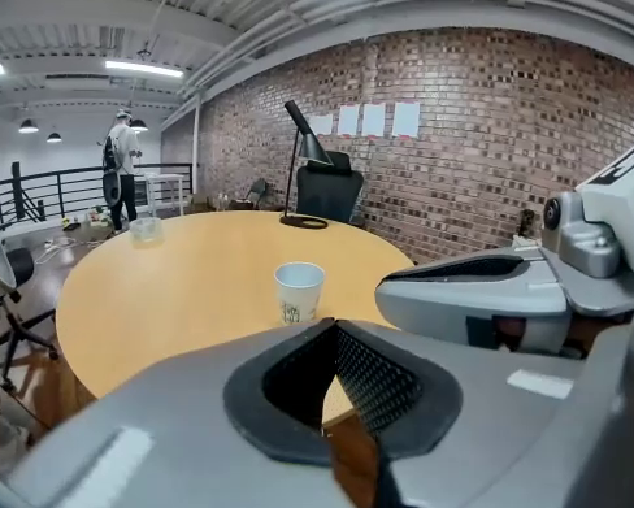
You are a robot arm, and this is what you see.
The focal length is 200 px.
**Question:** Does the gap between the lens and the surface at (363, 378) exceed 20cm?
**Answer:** no

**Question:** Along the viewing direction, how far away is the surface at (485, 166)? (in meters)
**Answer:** 1.045m

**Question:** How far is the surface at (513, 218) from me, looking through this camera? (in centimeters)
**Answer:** 102.2cm

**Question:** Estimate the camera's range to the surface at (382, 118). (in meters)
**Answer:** 1.390m

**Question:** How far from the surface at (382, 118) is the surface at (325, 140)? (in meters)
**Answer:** 0.643m

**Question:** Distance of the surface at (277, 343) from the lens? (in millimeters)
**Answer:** 90mm

